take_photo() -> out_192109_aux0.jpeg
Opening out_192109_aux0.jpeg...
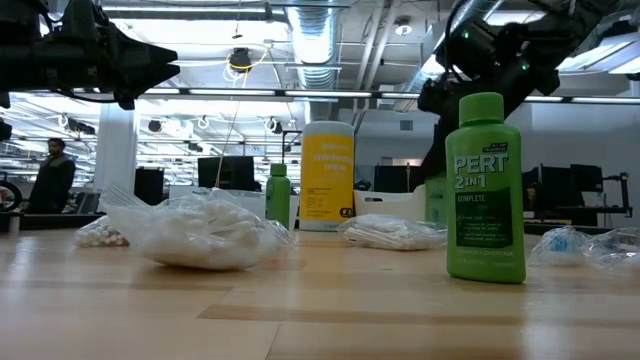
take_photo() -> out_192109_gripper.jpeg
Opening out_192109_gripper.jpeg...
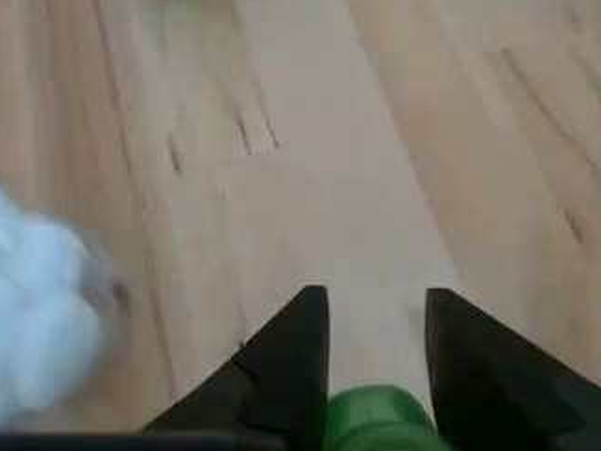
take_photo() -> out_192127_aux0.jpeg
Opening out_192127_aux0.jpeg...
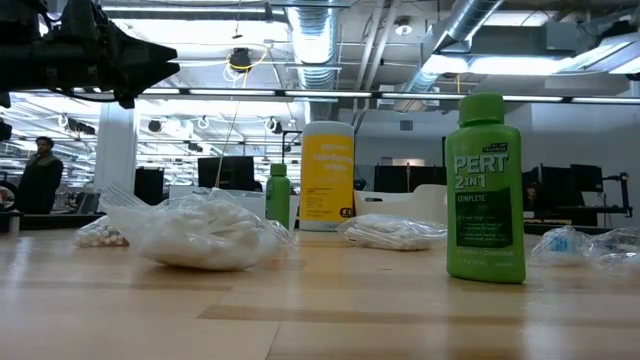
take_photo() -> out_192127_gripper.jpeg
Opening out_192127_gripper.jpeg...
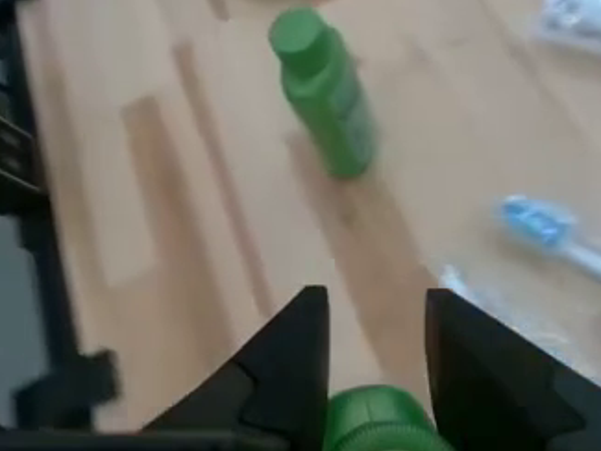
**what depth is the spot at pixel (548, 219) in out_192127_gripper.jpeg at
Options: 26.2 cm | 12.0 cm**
26.2 cm

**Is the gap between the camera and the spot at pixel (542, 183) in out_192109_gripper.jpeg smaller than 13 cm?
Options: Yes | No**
No

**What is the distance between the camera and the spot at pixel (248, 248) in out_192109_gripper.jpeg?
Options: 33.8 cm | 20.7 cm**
20.7 cm

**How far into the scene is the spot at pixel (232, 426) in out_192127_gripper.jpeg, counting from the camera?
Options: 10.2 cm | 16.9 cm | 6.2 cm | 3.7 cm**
6.2 cm

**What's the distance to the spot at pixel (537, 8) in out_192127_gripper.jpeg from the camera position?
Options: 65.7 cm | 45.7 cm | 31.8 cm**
31.8 cm

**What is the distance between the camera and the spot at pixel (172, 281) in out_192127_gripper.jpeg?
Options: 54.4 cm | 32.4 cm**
32.4 cm

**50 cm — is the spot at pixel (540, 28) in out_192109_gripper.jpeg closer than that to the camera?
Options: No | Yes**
Yes

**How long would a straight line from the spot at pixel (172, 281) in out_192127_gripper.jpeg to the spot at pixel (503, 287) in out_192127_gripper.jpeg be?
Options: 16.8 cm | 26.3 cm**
16.8 cm

